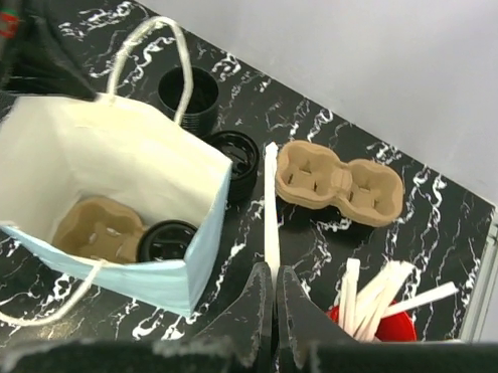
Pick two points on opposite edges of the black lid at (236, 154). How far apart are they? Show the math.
Physical span: about 10.4 cm
Endpoints: (228, 131), (250, 193)
Span in the image = sqrt((250 - 228)^2 + (193 - 131)^2) = 66 px
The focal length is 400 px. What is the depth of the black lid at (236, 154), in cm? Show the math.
Depth = focal length * physical span / span in the image = 400 * 10.4 / 66 = 63.0 cm
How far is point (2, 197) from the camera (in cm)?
37.4
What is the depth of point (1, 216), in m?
0.381
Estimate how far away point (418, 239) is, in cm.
70.1
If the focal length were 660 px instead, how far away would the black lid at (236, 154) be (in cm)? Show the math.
Depth = focal length * physical span / span in the image = 660 * 10.4 / 66 = 104.0 cm
